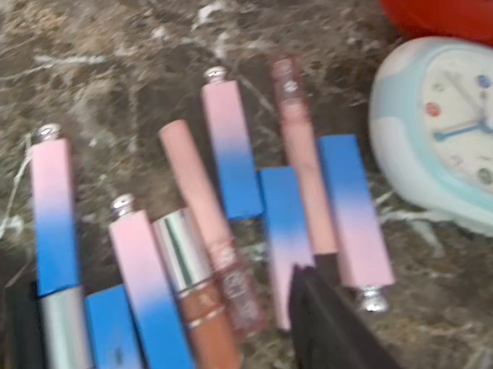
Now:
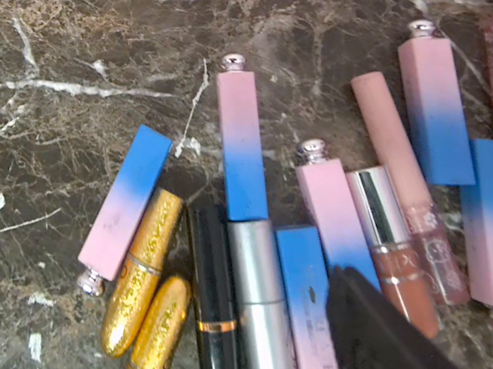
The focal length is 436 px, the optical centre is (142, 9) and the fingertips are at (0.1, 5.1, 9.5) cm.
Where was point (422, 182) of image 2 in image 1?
[222, 218]
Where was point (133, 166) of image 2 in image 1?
out of view
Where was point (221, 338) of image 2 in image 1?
out of view
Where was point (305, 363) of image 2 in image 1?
out of view
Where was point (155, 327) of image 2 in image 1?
out of view
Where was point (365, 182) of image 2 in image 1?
[168, 228]
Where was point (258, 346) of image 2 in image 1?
out of view
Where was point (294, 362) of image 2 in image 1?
out of view
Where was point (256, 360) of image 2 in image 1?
out of view
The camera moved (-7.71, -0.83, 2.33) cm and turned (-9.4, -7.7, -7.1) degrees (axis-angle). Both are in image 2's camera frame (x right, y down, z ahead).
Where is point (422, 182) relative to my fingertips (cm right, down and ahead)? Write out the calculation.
Same point in image 1: (222, 218)
Lens distortion: small
With the camera's turn undone = (222, 218) rotated by (9.4, 7.7, 7.1) degrees = (256, 152)
Parallax in x = 256 - 422 = -166 px
Pixels from centre = 256 - 142 = 114 px
Depth = (focal length * move right - pixels from centre * move ahead) / parallax = (436 * (-7.71) - 114 * 2.33) / (-166) = (-3361.56 - 265.62) / (-166) = -3627.18 / (-166) = 21.9 cm
Right of the camera: about 14.1 cm
Down from the camera: about 8.1 cm
From the fingertips = (right, down, depth) - fingertips = (14.1, 8.1, 21.9) - (0.1, 5.1, 9.5) = (14.0, 3.0, 12.4) cm
If I closed now, would that point be between the fingertips? no
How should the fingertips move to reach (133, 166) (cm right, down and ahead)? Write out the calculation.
Same point in image 1: out of view, so can't triangulate
Estimated depth: about 22.7 cm
Right of the camera: about -0.5 cm
Down from the camera: about 7.7 cm
From the fingertips = (right, down, depth) - fingertips = (-0.5, 7.7, 22.7) - (0.1, 5.1, 9.5) = (-0.6, 2.6, 13.2) cm
If I closed now, would that point be between the fingertips? no
